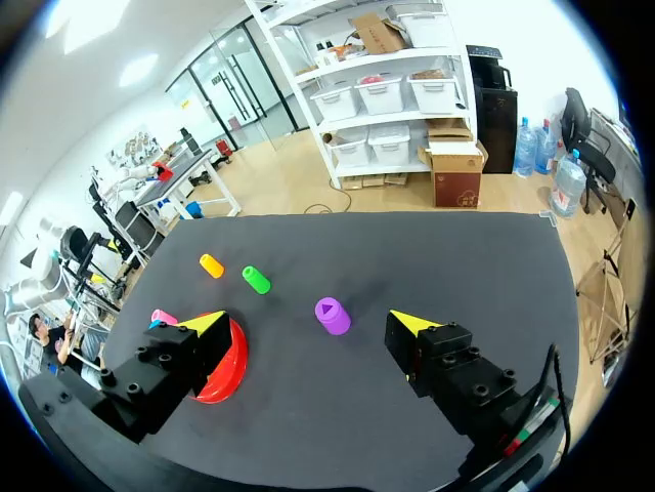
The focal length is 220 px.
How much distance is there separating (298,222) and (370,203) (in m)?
1.262

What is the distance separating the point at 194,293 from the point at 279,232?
10.04 inches

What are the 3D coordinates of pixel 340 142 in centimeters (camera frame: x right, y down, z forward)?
(19.5, -76.6, 159.7)

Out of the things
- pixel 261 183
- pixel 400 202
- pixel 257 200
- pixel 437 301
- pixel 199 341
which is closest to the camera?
pixel 199 341

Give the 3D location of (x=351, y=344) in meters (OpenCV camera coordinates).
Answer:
(0.048, 0.140, 0.261)

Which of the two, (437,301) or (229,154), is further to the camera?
(229,154)

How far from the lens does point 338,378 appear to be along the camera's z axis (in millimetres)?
234

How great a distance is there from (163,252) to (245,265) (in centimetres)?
47.7

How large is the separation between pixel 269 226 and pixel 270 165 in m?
2.645

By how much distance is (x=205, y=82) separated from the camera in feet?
10.725

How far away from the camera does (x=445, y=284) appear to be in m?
0.260

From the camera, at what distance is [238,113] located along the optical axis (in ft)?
12.568

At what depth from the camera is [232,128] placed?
4.146 meters

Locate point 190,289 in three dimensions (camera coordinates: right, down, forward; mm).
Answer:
(-308, 124, 462)

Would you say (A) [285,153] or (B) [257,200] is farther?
(A) [285,153]

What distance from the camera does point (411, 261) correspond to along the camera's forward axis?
0.307 meters

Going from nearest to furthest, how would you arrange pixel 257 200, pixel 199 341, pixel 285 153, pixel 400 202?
pixel 199 341
pixel 400 202
pixel 257 200
pixel 285 153

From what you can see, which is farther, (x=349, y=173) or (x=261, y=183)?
(x=261, y=183)

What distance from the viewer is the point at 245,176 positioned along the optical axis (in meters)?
2.991

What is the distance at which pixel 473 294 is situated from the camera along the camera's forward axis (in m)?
0.232

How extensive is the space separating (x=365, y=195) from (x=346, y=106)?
72.6 cm

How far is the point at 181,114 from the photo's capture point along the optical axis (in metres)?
3.922

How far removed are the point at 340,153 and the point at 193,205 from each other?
77.42 inches
